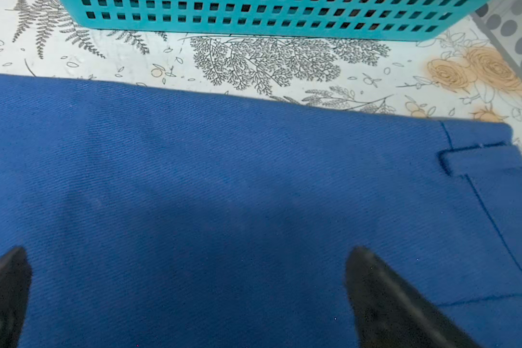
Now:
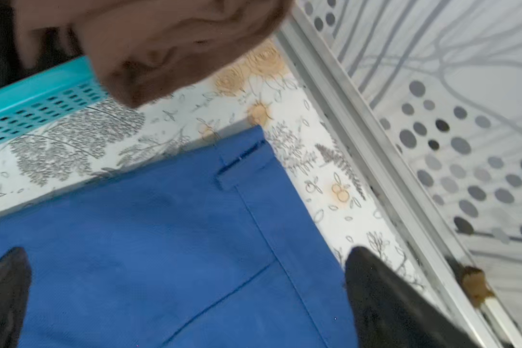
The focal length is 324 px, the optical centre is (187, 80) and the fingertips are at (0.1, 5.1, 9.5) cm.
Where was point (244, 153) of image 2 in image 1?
[483, 143]
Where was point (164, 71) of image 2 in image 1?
out of view
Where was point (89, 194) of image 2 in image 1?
[273, 108]
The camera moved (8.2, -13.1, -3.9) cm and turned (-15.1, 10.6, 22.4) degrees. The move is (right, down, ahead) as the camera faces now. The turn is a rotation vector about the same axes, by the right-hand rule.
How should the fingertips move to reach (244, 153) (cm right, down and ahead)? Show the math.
Same point in image 1: (483, 143)
Lens distortion: small
With the camera's turn undone = (483, 143) rotated by (15.1, -10.6, -22.4) degrees = (381, -38)
Parallax in y = -38 - 153 = -191 px
Pixels from centre = -38 - 80 = -118 px
Depth = (focal length * move down - pixels from centre * move ahead) / parallax = (324 * (-13.1) - (-118) * (-3.9)) / (-191) = (-4244.4 - 460.2) / (-191) = -4704.6 / (-191) = 24.6 cm
Right of the camera: about 4.3 cm
Down from the camera: about 5.2 cm
Offset = (right, down, depth) - fingertips = (4.3, 5.2, 24.6) - (0.1, 5.1, 9.5) = (4.2, 0.1, 15.1) cm
If I closed now, would that point be between the fingertips? no
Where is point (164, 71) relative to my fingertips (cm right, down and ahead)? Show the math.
Same point in image 1: out of view, so can't triangulate
Estimated depth: about 16.2 cm
Right of the camera = (x - centre x) * depth / focal length = (164 - 187) * 16.2 / 324 = -1.1 cm
Down from the camera = (y - centre y) * depth / focal length = (71 - 80) * 16.2 / 324 = -0.4 cm
Offset = (right, down, depth) - fingertips = (-1.1, -0.4, 16.2) - (0.1, 5.1, 9.5) = (-1.2, -5.5, 6.7) cm
If I closed now, would that point be between the fingertips? no
